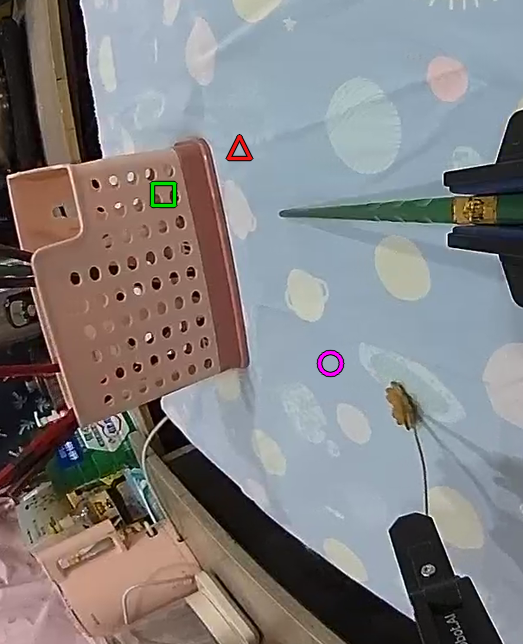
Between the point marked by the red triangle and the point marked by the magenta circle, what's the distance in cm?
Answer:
14.9
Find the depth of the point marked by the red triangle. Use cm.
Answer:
33.0
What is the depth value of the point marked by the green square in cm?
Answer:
37.1
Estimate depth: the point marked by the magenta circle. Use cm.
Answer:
33.7
